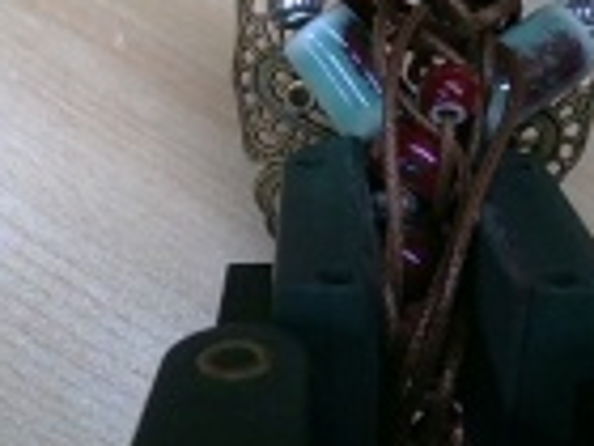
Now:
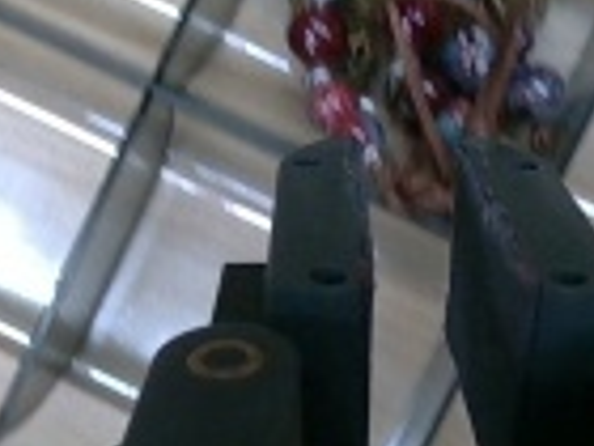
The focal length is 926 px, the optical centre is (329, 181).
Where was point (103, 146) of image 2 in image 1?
out of view
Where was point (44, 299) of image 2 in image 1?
out of view
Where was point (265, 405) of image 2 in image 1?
on the gripper
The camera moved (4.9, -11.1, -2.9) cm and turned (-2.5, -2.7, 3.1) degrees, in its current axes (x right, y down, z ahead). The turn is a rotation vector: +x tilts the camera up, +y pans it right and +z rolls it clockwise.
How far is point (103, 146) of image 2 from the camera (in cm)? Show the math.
Same point in image 1: out of view, so can't triangulate
Depth ≈ 16.3 cm
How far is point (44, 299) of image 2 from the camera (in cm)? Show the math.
Same point in image 1: out of view, so can't triangulate
Depth ≈ 16.5 cm
